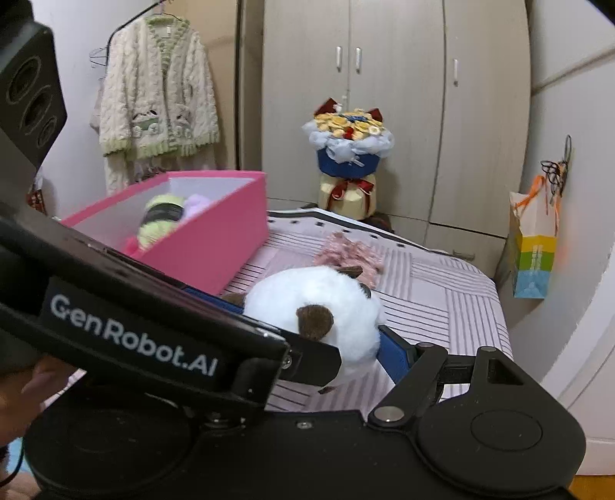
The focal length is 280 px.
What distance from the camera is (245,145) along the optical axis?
4.157ft

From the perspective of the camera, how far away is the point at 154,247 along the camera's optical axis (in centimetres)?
21.1

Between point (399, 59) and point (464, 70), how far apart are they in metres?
0.24

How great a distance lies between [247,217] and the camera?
0.38 metres

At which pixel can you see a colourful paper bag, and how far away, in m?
(532, 246), 0.524 m

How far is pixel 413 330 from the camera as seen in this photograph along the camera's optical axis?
30.1 centimetres

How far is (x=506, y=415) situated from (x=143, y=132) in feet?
4.00

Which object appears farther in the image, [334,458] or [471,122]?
[471,122]

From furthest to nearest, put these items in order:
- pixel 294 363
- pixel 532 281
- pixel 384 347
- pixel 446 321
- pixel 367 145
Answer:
pixel 367 145 > pixel 532 281 > pixel 446 321 > pixel 384 347 > pixel 294 363

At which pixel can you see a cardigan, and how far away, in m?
[153,103], 0.879 m

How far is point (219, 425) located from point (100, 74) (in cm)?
184.9

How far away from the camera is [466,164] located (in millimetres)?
876

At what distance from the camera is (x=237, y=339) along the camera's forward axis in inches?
2.41

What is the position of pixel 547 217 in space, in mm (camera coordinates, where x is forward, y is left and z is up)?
(526, -624, 127)

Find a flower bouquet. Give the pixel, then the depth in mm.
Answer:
(348, 153), 757 mm

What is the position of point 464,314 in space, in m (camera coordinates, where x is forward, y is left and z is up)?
(0.326, -0.208, -0.061)

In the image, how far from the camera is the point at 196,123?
3.581 feet

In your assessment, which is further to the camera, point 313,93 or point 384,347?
point 313,93

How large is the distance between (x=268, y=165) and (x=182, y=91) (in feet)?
1.74

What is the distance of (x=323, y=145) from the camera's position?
30.19 inches
